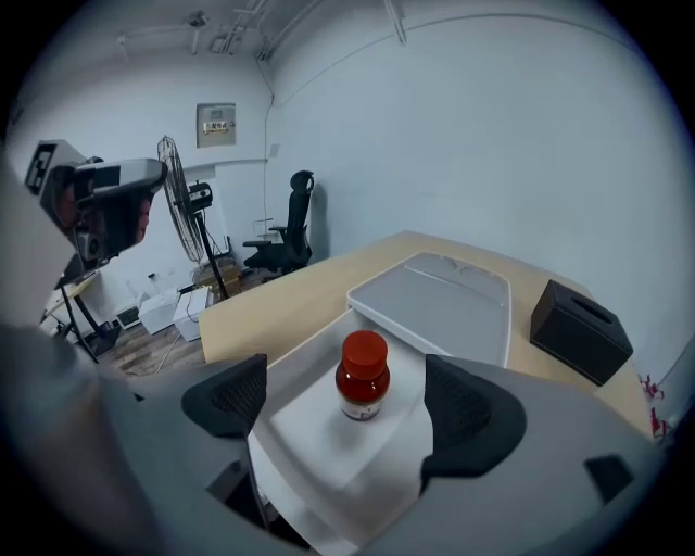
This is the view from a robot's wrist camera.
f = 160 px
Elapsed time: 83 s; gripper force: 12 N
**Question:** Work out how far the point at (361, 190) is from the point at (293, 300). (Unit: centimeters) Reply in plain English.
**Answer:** Best guess: 103.8 centimeters.

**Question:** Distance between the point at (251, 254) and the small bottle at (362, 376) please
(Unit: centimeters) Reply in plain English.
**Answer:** It comes to 233.2 centimeters.

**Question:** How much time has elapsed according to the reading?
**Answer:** 83 s

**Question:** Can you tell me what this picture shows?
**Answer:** A wide-angle view from a gripper shows a small bottle with a red cap in a white container on a light wooden table, with a black box nearby and a fan and office chair in the background.

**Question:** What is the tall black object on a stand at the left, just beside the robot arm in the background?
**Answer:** A pedestal fan

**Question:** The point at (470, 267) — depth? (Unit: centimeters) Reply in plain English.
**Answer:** Looks like 27.8 centimeters.

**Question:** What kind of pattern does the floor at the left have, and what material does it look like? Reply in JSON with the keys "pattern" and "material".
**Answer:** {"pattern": "planks", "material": "wood"}

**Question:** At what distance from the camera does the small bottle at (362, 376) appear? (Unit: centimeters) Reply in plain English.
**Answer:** The camera is 9.6 centimeters from the small bottle at (362, 376).

